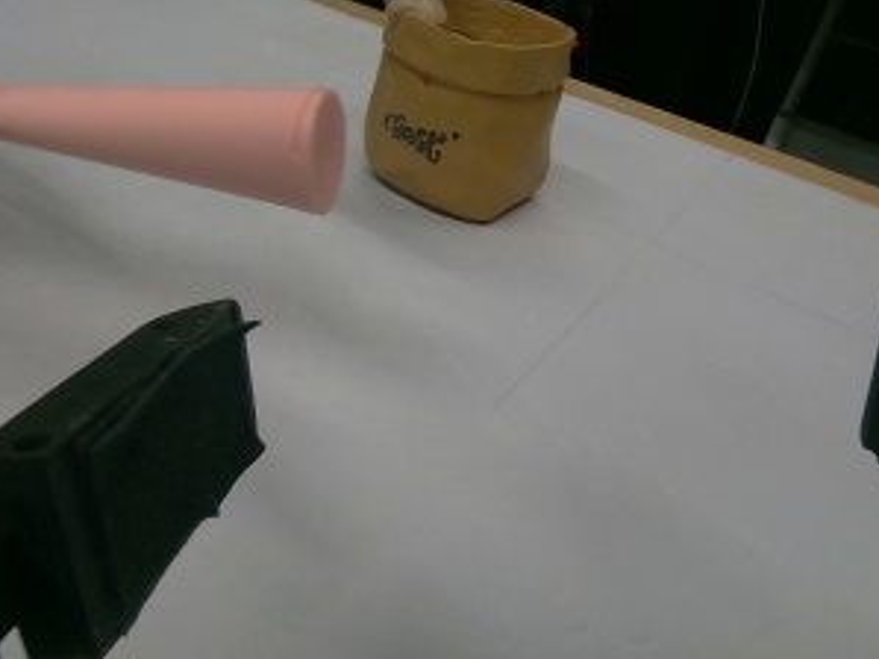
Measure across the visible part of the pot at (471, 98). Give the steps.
Physical span ≈ 7.7 cm
Edges: (375, 86), (563, 90)
Span in pixels = √((563 - 375)² + (90 - 86)²) = 188 px
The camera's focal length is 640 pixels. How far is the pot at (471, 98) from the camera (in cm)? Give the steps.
Distance from the camera = focal length × physical span / span in pixels = 640 × 7.7 / 188 = 26.2 cm
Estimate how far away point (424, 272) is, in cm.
24.1
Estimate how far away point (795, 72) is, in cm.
142.3
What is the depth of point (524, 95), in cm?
24.8
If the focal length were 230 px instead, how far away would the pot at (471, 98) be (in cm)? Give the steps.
Distance from the camera = focal length × physical span / span in pixels = 230 × 7.7 / 188 = 9.4 cm
